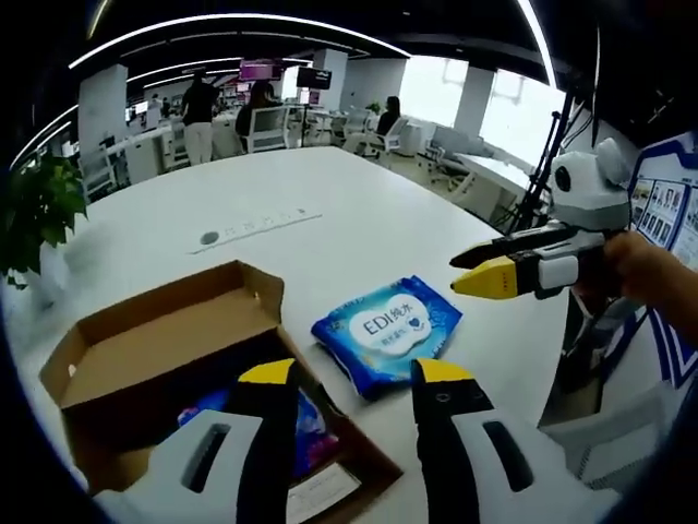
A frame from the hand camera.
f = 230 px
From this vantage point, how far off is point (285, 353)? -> 17.4 centimeters
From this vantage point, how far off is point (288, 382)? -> 8.0 centimeters
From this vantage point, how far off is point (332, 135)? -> 378.1 centimeters
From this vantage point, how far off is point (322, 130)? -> 423.8 centimeters
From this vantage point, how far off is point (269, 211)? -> 48.4 centimeters
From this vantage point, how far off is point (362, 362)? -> 21.5 centimeters
